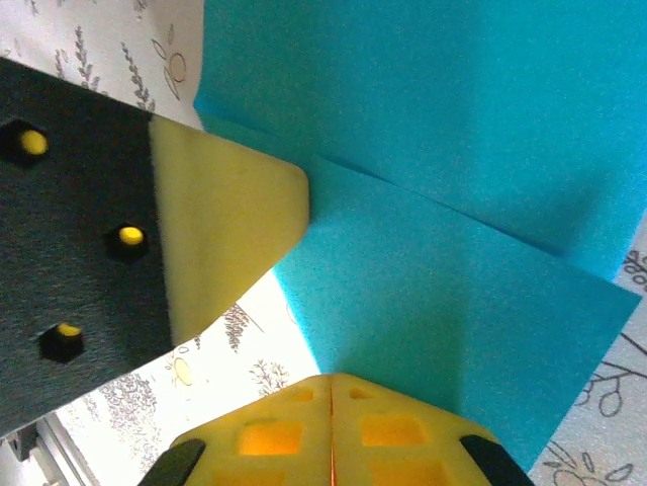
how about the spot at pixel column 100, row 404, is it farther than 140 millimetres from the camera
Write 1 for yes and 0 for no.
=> 1
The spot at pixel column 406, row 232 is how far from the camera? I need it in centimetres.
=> approximately 7.7 centimetres
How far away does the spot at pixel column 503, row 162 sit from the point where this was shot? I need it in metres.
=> approximately 0.064 metres
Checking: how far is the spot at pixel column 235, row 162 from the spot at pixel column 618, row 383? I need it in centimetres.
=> approximately 7.0 centimetres
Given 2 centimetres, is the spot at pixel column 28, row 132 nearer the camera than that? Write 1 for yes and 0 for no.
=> 0
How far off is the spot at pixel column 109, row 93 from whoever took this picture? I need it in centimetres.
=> approximately 13.0 centimetres
